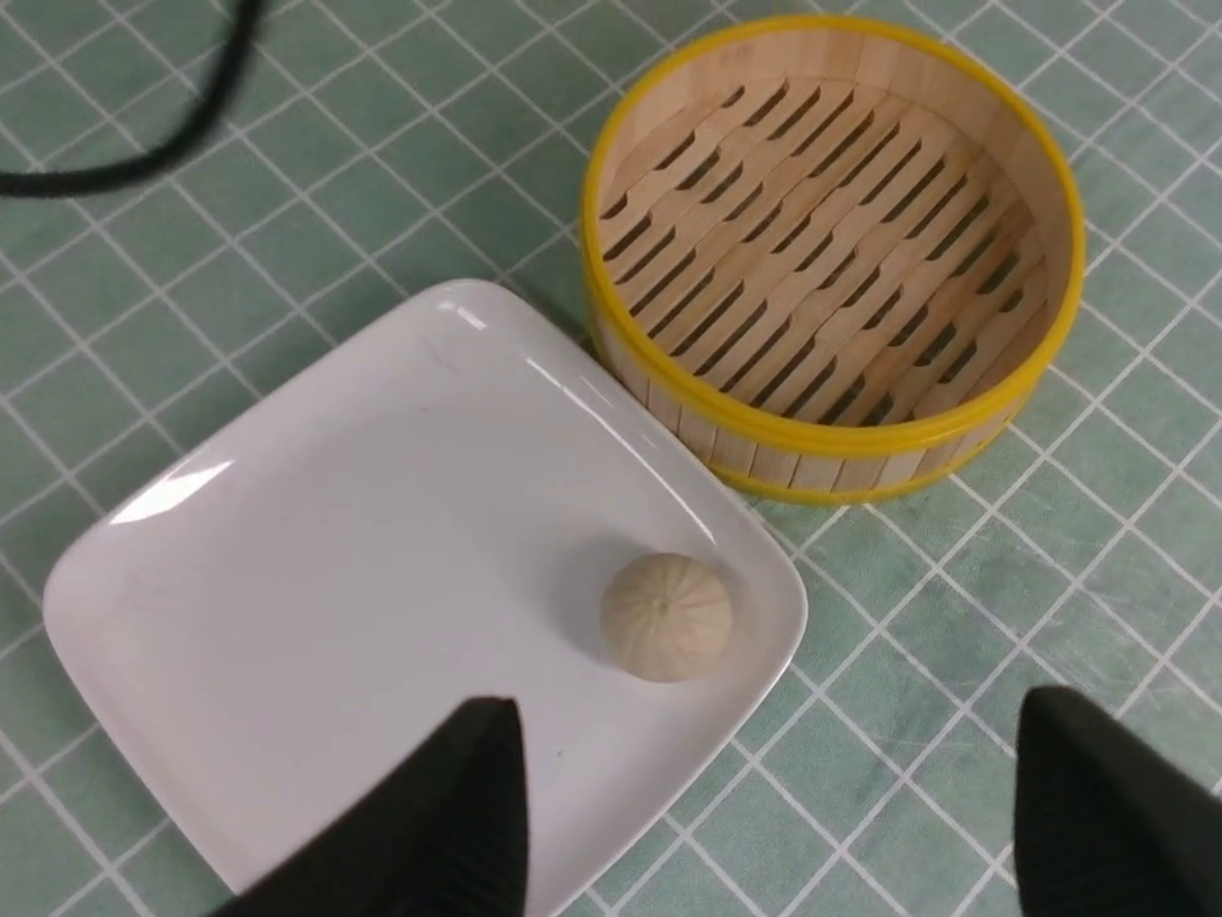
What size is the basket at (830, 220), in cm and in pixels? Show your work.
Physical size ≈ 22.8 cm
Edges: (647, 74), (1008, 420)
Size in pixels = √((1008 - 647)² + (420 - 74)²) = 500 px
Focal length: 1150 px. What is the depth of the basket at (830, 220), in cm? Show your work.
Depth = focal length × physical size / size in pixels = 1150 × 22.8 / 500 = 52.4 cm
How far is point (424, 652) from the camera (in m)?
0.48
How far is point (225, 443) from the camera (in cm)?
49.5
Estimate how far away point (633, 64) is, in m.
0.62
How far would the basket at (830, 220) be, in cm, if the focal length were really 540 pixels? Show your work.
Depth = focal length × physical size / size in pixels = 540 × 22.8 / 500 = 24.6 cm
